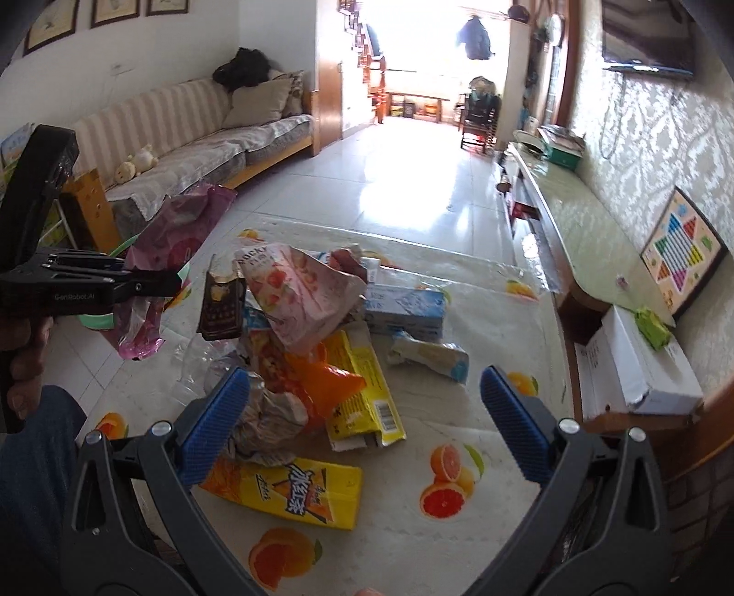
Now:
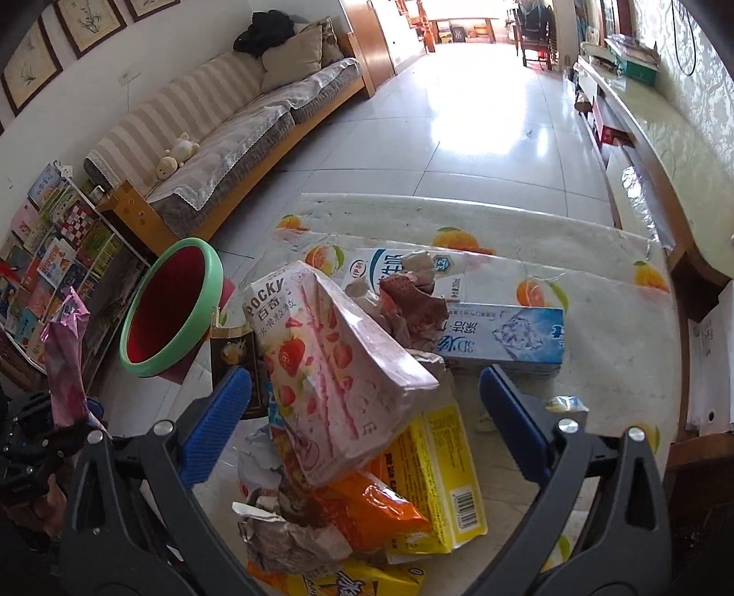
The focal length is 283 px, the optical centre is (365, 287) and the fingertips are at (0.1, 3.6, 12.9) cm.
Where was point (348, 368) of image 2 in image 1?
[314, 283]
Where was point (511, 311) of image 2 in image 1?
[408, 290]
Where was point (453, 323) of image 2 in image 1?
[370, 293]
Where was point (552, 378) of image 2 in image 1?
[439, 336]
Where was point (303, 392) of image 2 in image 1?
[285, 293]
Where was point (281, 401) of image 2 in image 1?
[267, 304]
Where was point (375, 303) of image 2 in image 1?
[328, 262]
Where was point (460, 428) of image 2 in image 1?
[376, 362]
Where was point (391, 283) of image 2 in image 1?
[338, 253]
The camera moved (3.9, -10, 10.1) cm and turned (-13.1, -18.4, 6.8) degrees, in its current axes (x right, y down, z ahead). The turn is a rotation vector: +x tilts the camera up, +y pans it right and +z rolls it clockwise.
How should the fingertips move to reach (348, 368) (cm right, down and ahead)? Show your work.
In image 1: (314, 283)
Lens distortion: small
Without the rotation = (314, 283) rotated by (13.1, 18.4, -6.8) degrees = (402, 218)
Shift in y = 218 - 368 = -150 px
Pixels from centre = 218 - 287 = -69 px
Depth = (focal length · move down - pixels from centre · move ahead) / shift = (283 · (-10) - (-69) · 10.1) / (-150) = (-2830 - (-696.9)) / (-150) = -2133.1 / (-150) = 14.2 cm
Right of the camera = (x - centre x) · depth / focal length = (348 - 365) · 14.2 / 283 = -0.9 cm
Down from the camera = (y - centre y) · depth / focal length = (368 - 287) · 14.2 / 283 = 4.1 cm
From the fingertips = (right, down, depth) - fingertips = (-0.9, 4.1, 14.2) - (0.1, 3.6, 12.9) = (-1.0, 0.5, 1.3) cm
Between the fingers? maybe
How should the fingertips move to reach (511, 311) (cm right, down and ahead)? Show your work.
In image 1: (408, 290)
Lens distortion: large, but it mostly cancels out here
Without the rotation = (408, 290) rotated by (13.1, 18.4, -6.8) degrees = (508, 209)
Shift in y = 209 - 311 = -102 px
Pixels from centre = 209 - 287 = -78 px
Depth = (focal length · move down - pixels from centre · move ahead) / shift = (283 · (-10) - (-78) · 10.1) / (-102) = (-2830 - (-787.8)) / (-102) = -2042.2 / (-102) = 20.0 cm
Right of the camera ≈ 11.5 cm
Down from the camera ≈ 1.8 cm
From the fingertips = (right, down, depth) - fingertips = (11.5, 1.8, 20.0) - (0.1, 3.6, 12.9) = (11.4, -1.8, 7.1) cm
Between the fingers? no
